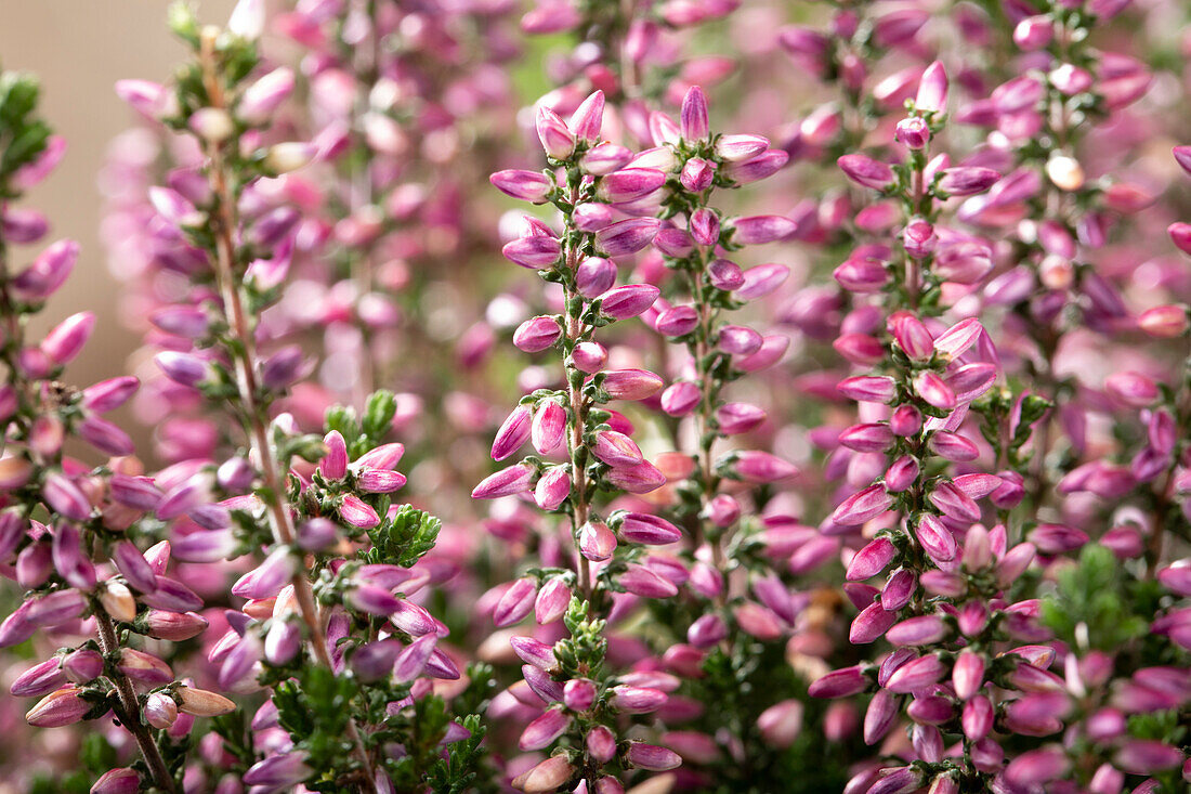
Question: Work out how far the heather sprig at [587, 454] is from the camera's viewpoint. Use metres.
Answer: 0.097 m

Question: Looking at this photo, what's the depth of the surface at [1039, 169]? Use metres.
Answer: 0.114 m

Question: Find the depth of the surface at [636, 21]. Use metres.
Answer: 0.125 m

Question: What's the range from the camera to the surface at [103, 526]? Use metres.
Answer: 0.090 m

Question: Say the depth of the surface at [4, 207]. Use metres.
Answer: 0.087 m

